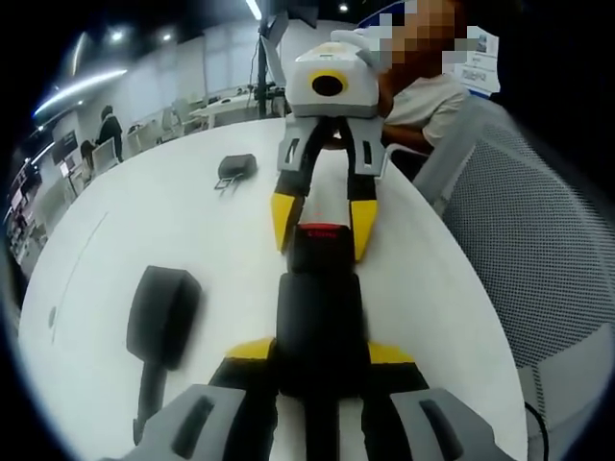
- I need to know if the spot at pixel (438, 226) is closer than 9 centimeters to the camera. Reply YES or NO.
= NO.
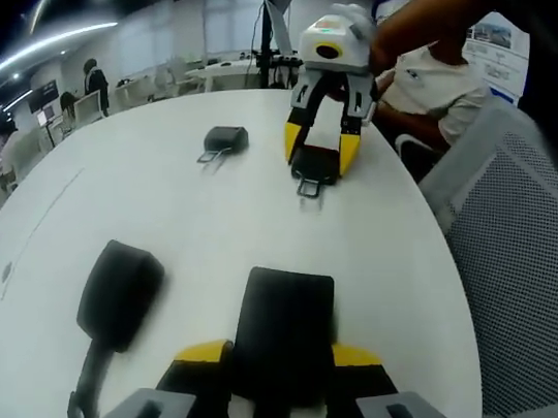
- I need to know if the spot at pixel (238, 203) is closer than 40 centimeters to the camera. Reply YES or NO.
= YES.
